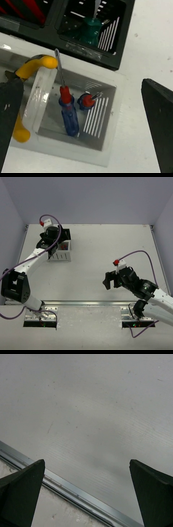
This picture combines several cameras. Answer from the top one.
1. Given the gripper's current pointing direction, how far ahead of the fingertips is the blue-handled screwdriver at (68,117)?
2.3 centimeters.
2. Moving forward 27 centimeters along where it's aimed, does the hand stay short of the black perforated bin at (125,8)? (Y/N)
N.
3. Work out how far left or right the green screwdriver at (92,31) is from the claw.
1.0 centimeters right.
